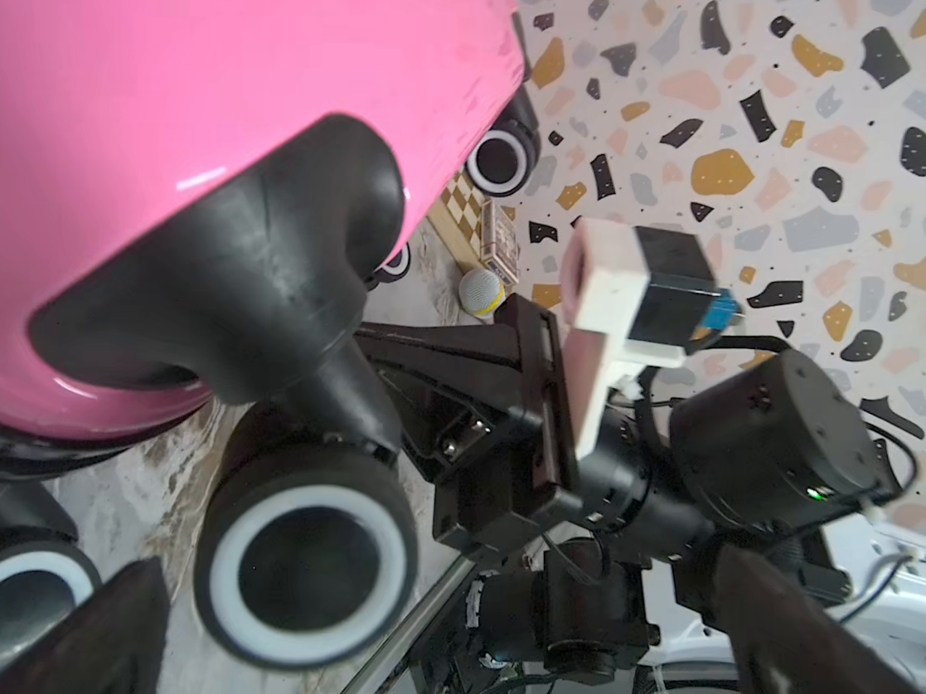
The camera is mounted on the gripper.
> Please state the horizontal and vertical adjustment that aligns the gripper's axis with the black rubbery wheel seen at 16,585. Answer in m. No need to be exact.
left by 0.15m, down by 0.10m
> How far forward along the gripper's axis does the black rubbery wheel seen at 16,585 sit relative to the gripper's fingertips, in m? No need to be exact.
0.07m
